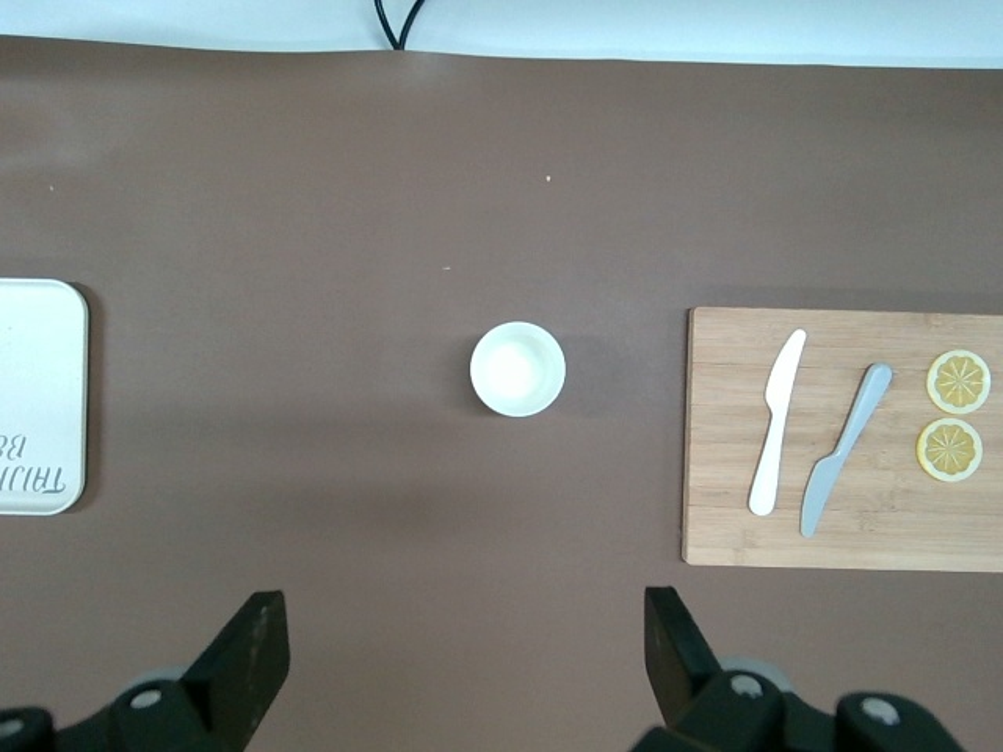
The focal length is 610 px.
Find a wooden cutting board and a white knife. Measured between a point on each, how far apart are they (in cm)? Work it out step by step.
Wooden cutting board: pixel (889, 517), depth: about 55.3 cm
White knife: pixel (785, 368), depth: about 55.0 cm
Difference in the image plane: about 16.8 cm
Depth difference = 55.3 - 55.0 = 0.3 cm
Straight-line distance = sqrt(difference in the image plane^2 + depth difference^2) = sqrt(16.8^2 + 0.3^2) = 16.8 cm
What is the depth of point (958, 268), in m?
0.567
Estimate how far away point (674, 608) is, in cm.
13.3
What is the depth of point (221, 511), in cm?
57.1
